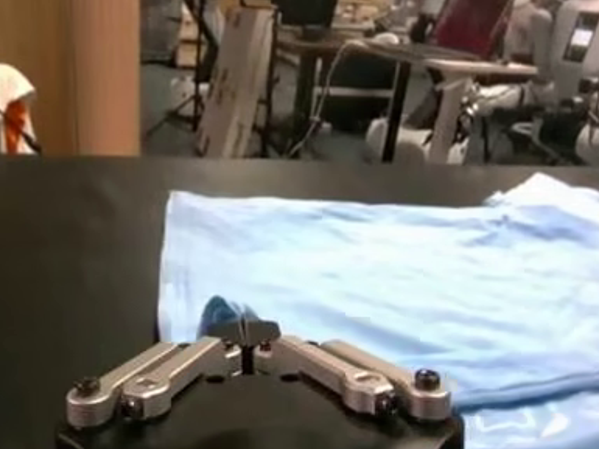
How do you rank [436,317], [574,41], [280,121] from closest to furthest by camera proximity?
[436,317]
[574,41]
[280,121]

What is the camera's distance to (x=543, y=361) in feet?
1.026

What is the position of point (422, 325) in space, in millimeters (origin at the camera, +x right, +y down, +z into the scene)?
(74, 62, 331)

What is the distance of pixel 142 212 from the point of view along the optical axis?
0.417 meters

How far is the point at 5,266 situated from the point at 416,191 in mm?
392

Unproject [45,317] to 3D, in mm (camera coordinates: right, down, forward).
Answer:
(-148, 55, 282)

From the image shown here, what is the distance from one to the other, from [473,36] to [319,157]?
162.2 centimetres

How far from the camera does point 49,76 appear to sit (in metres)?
1.627

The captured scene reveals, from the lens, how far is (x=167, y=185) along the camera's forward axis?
47.5 centimetres

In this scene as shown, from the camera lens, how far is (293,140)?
7.536ft

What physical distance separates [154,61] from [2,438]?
5.864 metres

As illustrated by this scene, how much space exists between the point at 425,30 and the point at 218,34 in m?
1.361

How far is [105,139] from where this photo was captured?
156.5 cm

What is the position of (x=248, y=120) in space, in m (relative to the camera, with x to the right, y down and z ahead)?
(-0.258, -0.517, 2.512)

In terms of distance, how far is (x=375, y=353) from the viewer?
0.302 metres

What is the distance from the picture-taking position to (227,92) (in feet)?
8.585

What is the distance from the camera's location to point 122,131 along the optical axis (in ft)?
4.778

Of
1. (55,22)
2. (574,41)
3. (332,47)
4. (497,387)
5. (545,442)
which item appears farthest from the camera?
(332,47)

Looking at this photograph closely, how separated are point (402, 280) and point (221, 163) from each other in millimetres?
252

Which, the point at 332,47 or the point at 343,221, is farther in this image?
the point at 332,47

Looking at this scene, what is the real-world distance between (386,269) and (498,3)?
1.648 m

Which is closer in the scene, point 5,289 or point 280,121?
point 5,289
